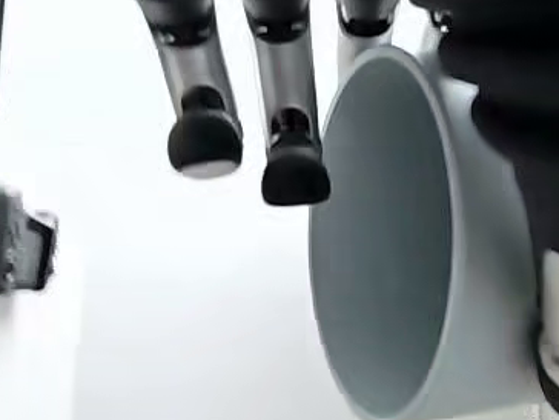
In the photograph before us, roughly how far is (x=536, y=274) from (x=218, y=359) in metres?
1.367

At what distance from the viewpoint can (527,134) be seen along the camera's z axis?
0.217 feet

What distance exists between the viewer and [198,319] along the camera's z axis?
142.3 centimetres

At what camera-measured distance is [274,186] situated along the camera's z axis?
136 millimetres

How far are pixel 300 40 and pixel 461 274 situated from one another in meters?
0.066

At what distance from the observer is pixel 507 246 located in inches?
4.17

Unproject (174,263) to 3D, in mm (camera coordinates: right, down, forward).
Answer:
(-299, 160, 1480)

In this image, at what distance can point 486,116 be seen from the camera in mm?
73

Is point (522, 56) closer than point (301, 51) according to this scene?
Yes

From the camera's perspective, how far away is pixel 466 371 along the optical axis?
0.379 ft

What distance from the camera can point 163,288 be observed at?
1.457 m

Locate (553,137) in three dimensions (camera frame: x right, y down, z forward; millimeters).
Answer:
(38, -10, 63)

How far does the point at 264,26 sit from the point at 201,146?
0.112 feet

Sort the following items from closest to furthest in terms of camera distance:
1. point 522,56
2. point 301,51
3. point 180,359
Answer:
point 522,56
point 301,51
point 180,359

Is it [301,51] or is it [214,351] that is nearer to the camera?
[301,51]

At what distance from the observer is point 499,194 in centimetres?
10.6

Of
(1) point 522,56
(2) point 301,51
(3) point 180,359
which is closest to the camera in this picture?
(1) point 522,56

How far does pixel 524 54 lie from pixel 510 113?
0.014 metres

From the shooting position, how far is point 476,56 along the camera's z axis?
0.060 meters

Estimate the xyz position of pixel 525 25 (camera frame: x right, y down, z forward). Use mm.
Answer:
(29, -21, 54)

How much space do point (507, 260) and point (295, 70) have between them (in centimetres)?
6.9

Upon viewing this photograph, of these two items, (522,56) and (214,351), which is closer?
(522,56)

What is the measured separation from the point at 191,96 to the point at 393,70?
2.41 inches
